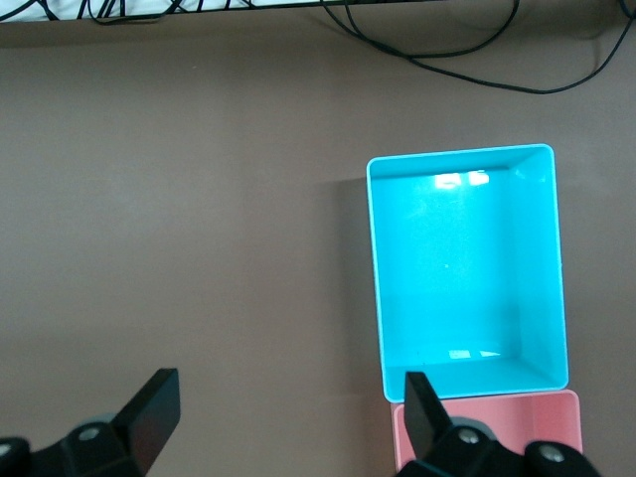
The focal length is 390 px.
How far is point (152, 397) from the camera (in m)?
0.127
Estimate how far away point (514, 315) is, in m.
0.589
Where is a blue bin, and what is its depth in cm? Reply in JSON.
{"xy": [467, 252], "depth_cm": 59.0}
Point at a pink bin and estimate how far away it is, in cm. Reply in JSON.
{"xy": [520, 419], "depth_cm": 58.2}
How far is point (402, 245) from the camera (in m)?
0.592
